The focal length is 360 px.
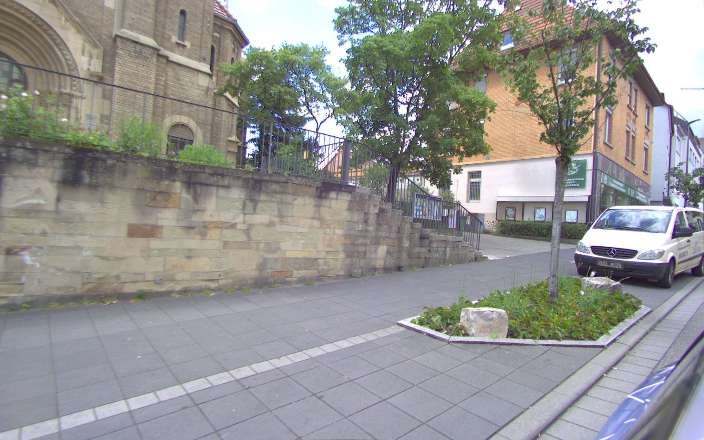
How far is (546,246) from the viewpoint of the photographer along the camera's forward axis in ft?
53.4

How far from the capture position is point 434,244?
382 inches

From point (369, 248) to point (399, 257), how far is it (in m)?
1.07

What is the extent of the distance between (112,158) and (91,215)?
85 centimetres

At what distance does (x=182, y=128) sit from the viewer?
13.8 metres

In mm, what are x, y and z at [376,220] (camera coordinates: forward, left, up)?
(8261, -672, -92)

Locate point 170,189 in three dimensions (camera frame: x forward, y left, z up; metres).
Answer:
(5.73, 2.78, 0.40)

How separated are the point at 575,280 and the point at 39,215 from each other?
364 inches

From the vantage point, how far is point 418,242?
927cm

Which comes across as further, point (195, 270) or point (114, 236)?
point (195, 270)

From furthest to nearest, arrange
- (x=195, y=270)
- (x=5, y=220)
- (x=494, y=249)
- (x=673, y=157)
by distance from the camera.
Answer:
(x=673, y=157)
(x=494, y=249)
(x=195, y=270)
(x=5, y=220)

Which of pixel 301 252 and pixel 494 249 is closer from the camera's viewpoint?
pixel 301 252

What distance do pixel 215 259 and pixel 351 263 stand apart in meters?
2.86

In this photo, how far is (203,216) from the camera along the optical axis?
6013mm

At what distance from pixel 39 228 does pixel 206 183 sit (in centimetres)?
224

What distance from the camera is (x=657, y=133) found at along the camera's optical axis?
100 ft

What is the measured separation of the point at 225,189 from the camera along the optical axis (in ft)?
20.3

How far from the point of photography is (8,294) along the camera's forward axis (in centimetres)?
474

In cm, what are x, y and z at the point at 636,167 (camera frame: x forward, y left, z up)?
(2404, -1908, 306)

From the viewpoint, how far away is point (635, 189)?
23.7m

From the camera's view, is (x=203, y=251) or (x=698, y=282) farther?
(x=698, y=282)

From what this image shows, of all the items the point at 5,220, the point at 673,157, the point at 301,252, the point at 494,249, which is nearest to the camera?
the point at 5,220

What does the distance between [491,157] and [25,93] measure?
908 inches
